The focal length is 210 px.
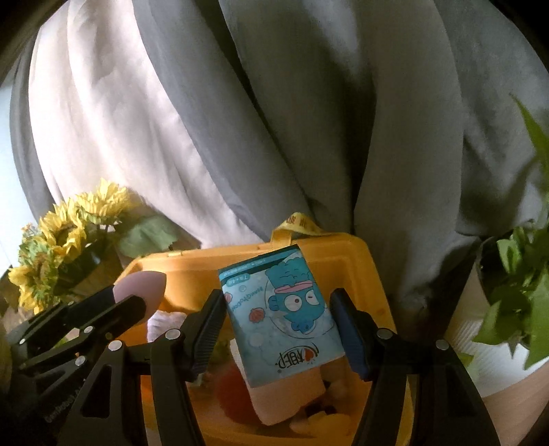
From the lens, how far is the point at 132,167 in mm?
227

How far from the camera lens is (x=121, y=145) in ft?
0.681

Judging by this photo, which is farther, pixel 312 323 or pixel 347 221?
pixel 347 221

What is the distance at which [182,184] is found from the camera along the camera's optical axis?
27.3 cm

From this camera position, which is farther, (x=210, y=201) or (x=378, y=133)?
(x=210, y=201)

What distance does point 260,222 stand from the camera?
0.833ft

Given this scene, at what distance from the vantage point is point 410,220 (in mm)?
166

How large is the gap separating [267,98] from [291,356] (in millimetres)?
191

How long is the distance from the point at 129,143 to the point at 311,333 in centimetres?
29.8

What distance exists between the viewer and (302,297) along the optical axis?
103 mm

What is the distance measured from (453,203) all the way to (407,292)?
149 millimetres

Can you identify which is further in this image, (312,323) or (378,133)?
(378,133)

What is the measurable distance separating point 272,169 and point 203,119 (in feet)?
0.283

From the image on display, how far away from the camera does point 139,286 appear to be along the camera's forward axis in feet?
0.409

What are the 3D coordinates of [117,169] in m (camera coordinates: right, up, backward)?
(-0.242, 0.099, -0.239)

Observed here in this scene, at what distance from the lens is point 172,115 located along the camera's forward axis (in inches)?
9.94

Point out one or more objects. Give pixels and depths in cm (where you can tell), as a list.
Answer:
- blue tissue pack [285, 319]: 9.7 cm
- bin [343, 247]: 19.5 cm
- white pot [483, 366]

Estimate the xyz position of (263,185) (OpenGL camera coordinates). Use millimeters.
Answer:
(-15, 52, -213)
